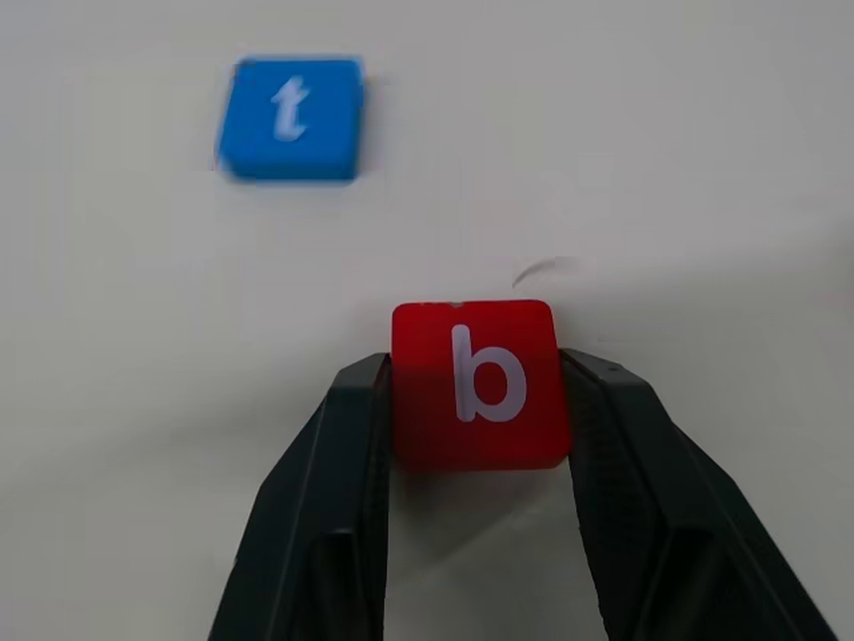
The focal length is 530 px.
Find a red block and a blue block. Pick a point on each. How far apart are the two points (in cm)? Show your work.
Red block: pixel (478, 401), depth ≈ 9.2 cm
Blue block: pixel (291, 126), depth ≈ 12.9 cm
Offset across the image ≈ 7.4 cm
Depth offset = 12.9 - 9.2 = 3.7 cm
Total distance = sqrt(offset across the image^2 + depth offset^2) = sqrt(7.4^2 + 3.7^2) = 8.3 cm
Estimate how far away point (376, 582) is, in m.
0.07
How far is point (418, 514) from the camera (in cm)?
10.5
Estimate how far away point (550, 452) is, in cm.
8.9
